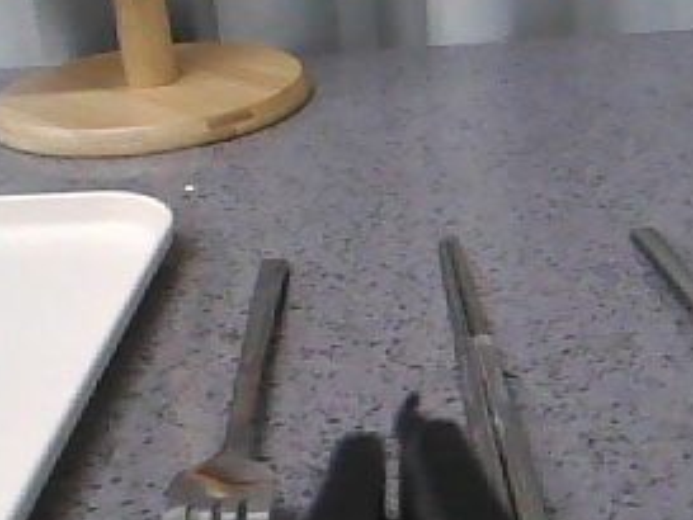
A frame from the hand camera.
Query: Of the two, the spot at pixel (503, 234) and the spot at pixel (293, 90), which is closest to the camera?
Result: The closer one is the spot at pixel (503, 234).
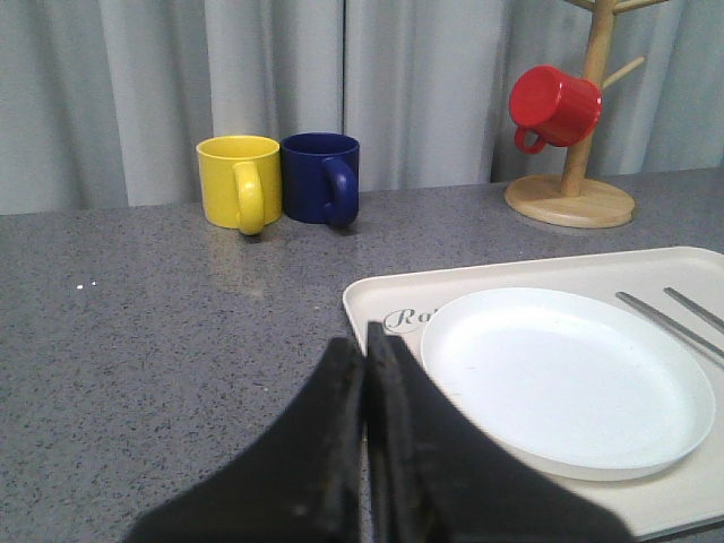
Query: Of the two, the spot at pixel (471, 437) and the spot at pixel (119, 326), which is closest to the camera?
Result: The closer one is the spot at pixel (471, 437).
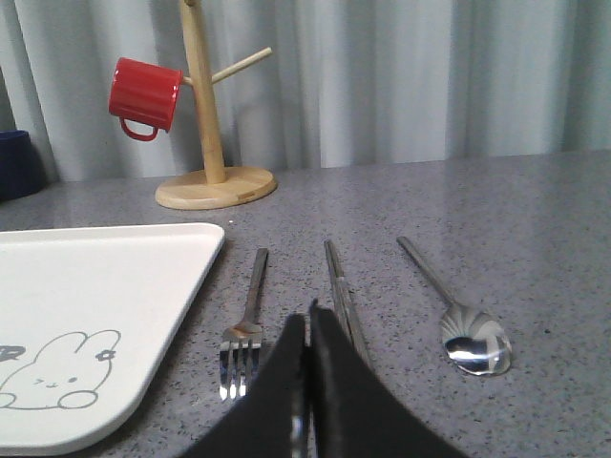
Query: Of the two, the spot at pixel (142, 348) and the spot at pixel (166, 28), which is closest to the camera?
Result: The closer one is the spot at pixel (142, 348).
